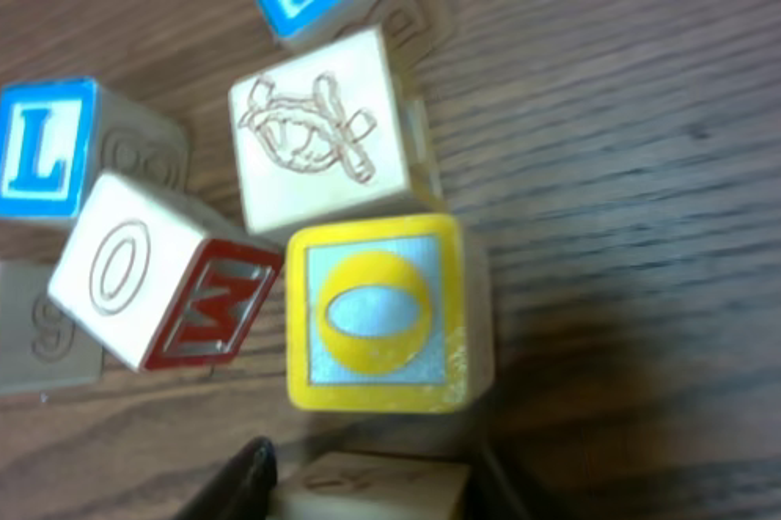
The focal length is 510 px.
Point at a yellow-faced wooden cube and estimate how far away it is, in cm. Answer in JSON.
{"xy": [390, 335], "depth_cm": 7.9}
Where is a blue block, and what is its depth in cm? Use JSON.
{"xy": [44, 126], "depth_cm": 11.1}
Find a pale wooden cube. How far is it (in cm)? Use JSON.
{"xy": [335, 154], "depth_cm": 8.6}
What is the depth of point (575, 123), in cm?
10.3
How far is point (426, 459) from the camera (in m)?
0.106
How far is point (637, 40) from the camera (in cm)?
10.0
